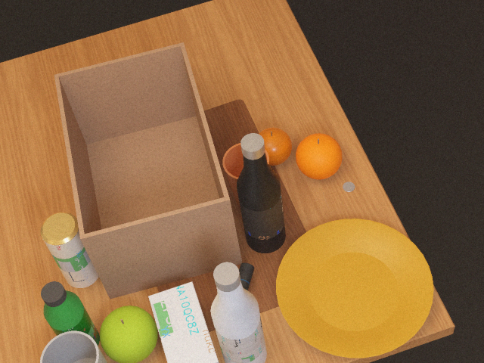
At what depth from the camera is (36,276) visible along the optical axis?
1255 millimetres

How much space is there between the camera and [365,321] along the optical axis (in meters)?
1.156

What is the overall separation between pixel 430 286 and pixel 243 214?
0.910ft

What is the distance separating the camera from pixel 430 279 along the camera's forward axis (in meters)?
1.163

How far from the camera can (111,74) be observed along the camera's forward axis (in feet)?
4.177

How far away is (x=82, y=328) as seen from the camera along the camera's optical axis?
111.7cm

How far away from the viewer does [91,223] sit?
3.896 feet

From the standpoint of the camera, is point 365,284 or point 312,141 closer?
point 365,284

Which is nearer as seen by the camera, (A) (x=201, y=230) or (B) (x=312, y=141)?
(A) (x=201, y=230)

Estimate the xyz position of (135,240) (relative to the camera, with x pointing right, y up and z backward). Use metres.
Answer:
(-0.141, -0.078, -1.114)

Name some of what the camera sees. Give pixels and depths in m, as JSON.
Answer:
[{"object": "plate", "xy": [355, 288], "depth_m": 1.186}]

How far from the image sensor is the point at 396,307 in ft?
3.815

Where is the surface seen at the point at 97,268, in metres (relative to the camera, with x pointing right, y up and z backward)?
(-0.197, -0.120, -1.147)

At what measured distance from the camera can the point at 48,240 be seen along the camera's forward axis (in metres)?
1.130

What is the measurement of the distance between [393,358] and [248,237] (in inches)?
35.18

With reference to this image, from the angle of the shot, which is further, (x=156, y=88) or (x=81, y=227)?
(x=156, y=88)

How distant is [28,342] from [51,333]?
0.035 metres

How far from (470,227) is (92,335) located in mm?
1281
